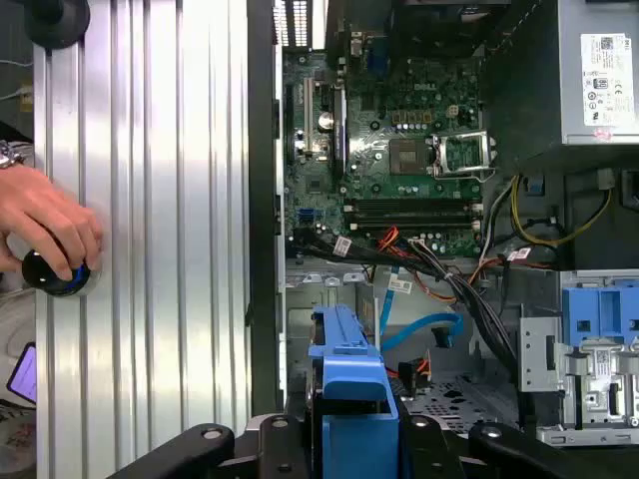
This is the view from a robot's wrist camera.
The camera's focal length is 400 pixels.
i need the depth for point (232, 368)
That's 47.5 cm.
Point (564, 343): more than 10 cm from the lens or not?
yep
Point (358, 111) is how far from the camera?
It's about 46.8 cm away.
